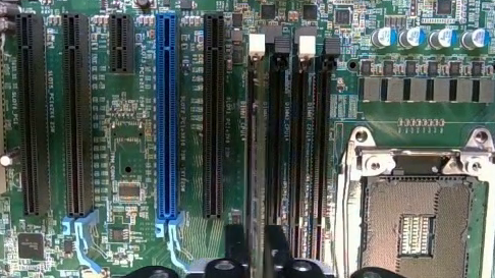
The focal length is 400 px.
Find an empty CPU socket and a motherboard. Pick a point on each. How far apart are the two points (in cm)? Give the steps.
Empty CPU socket: pixel (419, 232), depth ~ 18.9 cm
Motherboard: pixel (133, 170), depth ~ 18.9 cm
Difference across the image ~ 13.8 cm
Depth difference = 18.9 - 18.9 = 0.0 cm
Distance = sqrt(difference across the image**2 + depth difference**2) = sqrt(13.8**2 + 0.0**2) = 13.8 cm
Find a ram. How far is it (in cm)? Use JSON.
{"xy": [256, 179], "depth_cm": 18.6}
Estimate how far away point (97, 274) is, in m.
0.192
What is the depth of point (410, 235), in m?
0.189
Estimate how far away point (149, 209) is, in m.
0.190
